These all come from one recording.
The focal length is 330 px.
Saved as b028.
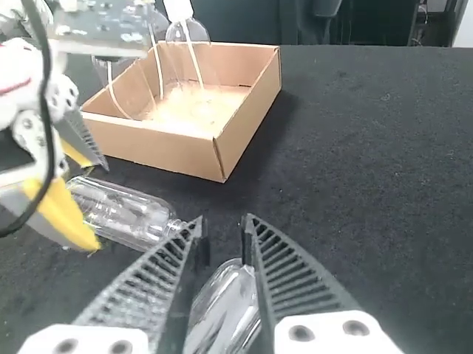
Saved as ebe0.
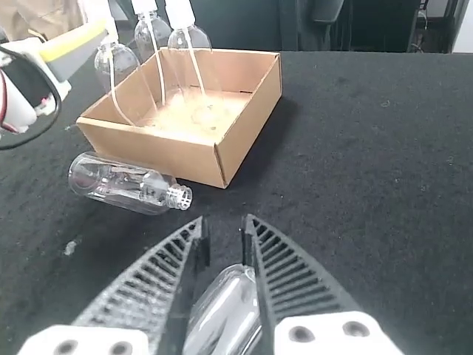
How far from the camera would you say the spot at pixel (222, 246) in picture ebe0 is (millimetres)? 240 mm
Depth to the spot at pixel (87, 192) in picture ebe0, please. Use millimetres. 279 mm
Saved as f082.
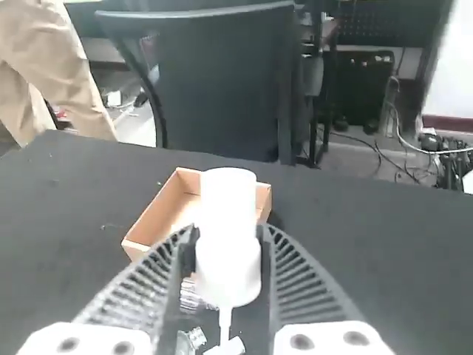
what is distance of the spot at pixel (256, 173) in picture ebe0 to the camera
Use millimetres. 284 mm
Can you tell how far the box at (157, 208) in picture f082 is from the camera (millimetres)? 456 mm
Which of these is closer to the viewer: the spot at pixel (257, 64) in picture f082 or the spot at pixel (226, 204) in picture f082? the spot at pixel (226, 204) in picture f082
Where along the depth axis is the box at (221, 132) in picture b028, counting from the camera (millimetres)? 245 mm
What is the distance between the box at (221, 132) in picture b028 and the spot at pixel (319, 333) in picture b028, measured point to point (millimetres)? 184 mm
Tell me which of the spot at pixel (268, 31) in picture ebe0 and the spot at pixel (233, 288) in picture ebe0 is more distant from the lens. the spot at pixel (268, 31) in picture ebe0
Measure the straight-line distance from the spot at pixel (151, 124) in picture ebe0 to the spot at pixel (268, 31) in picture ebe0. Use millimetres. 401 mm
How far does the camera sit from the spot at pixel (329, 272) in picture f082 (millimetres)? 390 mm
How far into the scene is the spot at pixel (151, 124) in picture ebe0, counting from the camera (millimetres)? 355 mm
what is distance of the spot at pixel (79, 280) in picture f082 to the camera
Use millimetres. 425 mm
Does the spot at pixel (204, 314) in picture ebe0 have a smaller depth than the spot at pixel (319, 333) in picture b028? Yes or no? no
